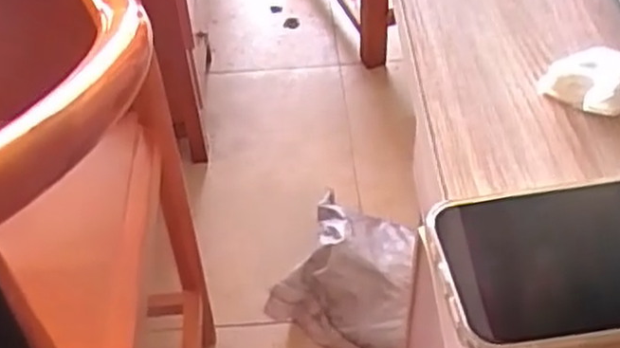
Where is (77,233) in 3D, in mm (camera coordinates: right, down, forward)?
(-231, 59, 750)

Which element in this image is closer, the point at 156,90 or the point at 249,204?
the point at 156,90

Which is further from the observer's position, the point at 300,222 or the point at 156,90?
the point at 300,222

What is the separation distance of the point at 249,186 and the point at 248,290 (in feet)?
0.794

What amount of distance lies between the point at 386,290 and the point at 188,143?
1.487ft

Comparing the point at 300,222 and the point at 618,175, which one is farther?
the point at 300,222

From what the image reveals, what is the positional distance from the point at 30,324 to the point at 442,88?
0.239 metres

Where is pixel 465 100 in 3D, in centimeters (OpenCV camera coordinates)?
(8.1, -3.9, 40.0)

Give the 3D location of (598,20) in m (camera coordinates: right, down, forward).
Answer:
(0.165, -0.088, 0.440)

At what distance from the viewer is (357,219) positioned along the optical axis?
1219mm

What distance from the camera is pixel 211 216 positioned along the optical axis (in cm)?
132.9

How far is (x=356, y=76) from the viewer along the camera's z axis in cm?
157.1

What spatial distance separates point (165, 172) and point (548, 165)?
0.601 meters

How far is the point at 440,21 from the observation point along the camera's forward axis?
0.444 meters

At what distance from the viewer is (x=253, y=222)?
1.303 meters

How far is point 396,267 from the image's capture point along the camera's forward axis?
1.150m

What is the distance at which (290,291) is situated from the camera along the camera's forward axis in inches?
44.25

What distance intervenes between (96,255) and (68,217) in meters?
0.057

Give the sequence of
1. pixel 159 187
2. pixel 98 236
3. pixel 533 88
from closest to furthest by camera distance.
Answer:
pixel 533 88, pixel 98 236, pixel 159 187

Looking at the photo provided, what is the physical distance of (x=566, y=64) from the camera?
0.388 metres

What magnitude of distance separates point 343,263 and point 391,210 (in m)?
0.227

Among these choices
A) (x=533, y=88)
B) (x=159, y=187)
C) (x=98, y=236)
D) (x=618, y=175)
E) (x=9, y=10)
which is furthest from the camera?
(x=9, y=10)

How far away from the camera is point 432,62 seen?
0.421m
